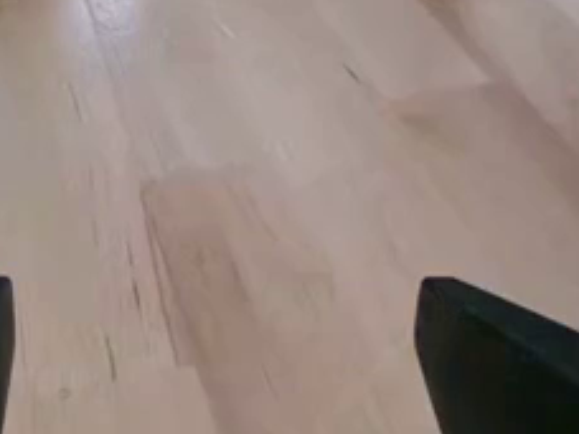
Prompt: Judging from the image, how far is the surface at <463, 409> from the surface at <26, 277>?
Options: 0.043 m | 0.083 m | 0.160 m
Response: 0.160 m

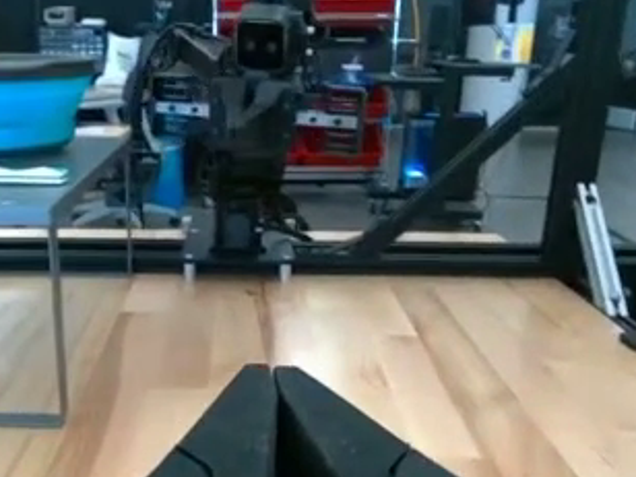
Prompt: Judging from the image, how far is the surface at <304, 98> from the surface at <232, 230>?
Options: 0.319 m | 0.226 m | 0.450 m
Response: 0.226 m

